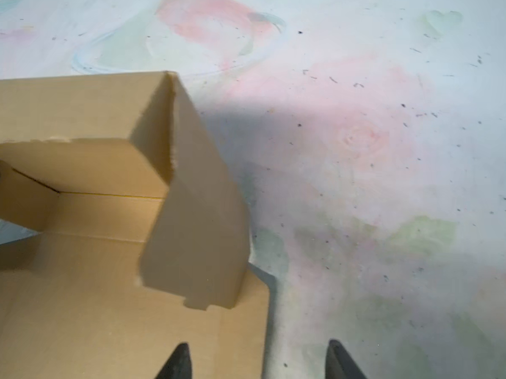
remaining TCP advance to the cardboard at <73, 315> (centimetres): 10.9
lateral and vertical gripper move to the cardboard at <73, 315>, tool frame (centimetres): left 14.8 / down 10.4
